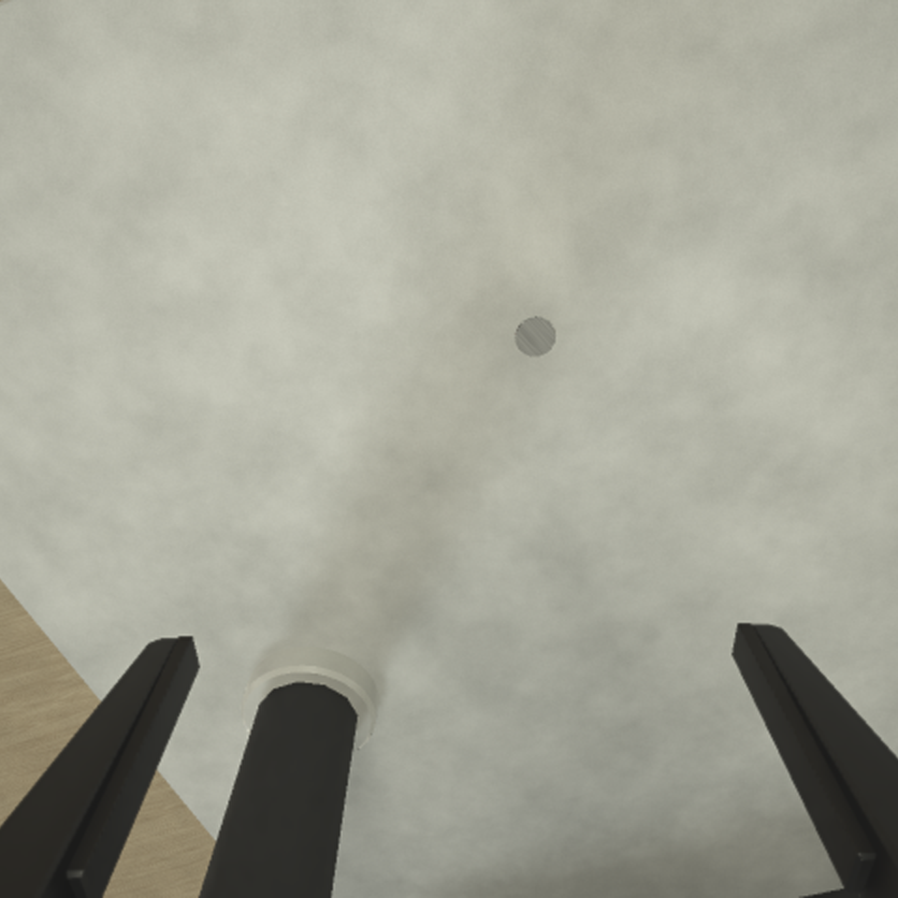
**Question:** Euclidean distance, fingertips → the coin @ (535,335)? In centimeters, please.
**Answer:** 28.5 centimeters

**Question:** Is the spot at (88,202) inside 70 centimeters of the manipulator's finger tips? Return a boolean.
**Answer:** true

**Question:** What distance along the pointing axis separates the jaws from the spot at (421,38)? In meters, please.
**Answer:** 0.280 meters

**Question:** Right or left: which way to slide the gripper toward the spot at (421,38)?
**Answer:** left

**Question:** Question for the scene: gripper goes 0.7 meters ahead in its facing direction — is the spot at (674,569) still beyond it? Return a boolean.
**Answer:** false

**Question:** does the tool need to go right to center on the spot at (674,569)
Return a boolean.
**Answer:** true

